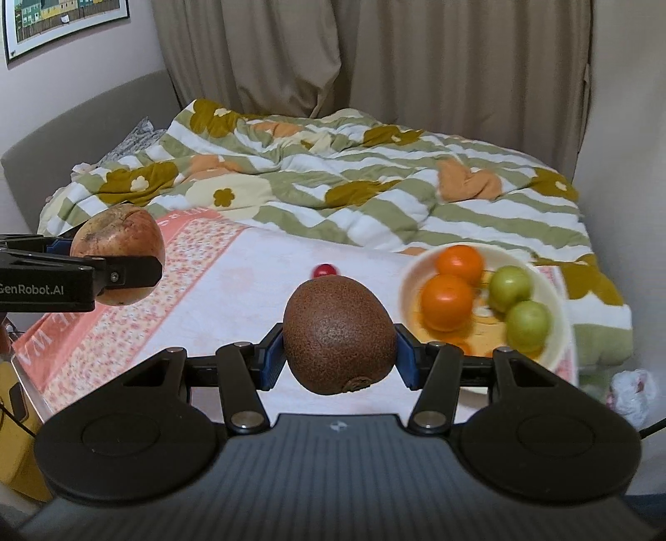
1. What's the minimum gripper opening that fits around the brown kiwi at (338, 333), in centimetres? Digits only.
4.5
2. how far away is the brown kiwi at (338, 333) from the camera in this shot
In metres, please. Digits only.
0.113
